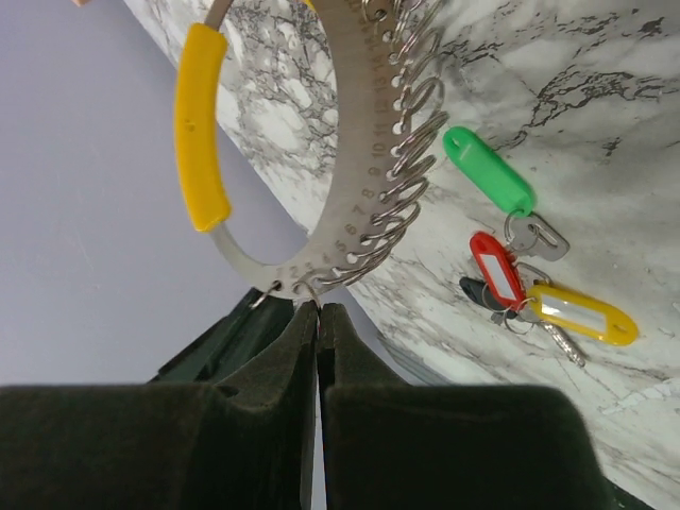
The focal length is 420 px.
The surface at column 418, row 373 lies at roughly 0.643 m from the camera.
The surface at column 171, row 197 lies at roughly 0.560 m from the camera.
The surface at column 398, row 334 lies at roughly 0.552 m from the camera.
